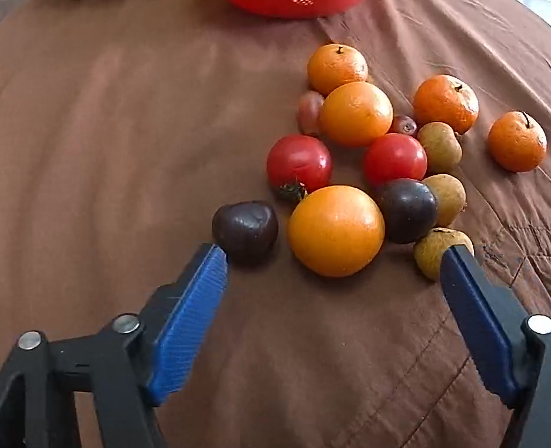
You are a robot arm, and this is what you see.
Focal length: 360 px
Prompt: Tell me the distance from the camera to the big orange near [336, 231].
Response: 5.5 inches

Prompt: Which one is deeper in the image, the brown tablecloth near [79, 143] or pixel [161, 250]?
Response: the brown tablecloth near [79, 143]

Prompt: distance from camera to pixel [58, 216]?
Response: 6.8 inches

